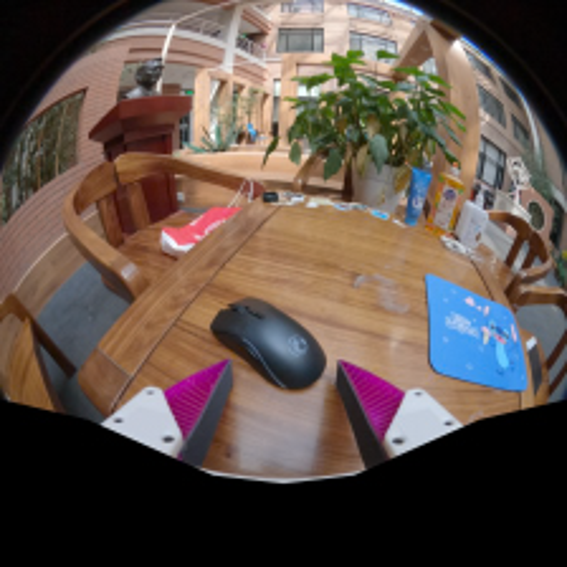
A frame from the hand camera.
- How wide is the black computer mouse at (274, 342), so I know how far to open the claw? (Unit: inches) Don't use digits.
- two inches
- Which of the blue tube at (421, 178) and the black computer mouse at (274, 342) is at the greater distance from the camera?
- the blue tube
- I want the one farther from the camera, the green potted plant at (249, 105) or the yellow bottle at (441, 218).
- the green potted plant
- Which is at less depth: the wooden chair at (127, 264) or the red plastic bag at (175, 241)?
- the wooden chair
